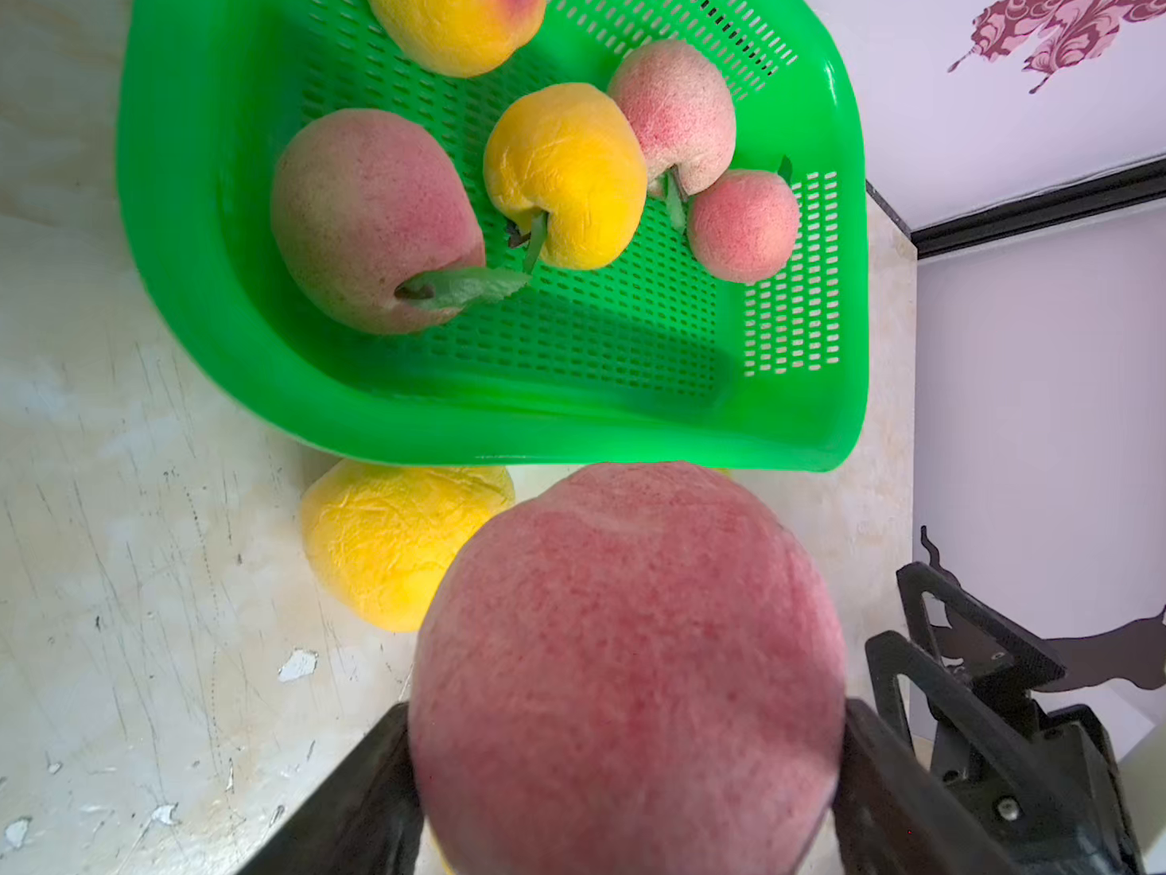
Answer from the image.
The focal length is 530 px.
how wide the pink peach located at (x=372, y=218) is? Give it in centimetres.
6.4 cm

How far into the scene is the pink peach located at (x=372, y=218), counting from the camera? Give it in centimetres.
17.0 cm

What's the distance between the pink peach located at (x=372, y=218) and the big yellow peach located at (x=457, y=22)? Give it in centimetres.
10.0 cm

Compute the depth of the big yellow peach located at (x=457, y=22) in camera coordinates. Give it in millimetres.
212 mm

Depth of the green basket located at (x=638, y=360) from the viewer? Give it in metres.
0.345 m

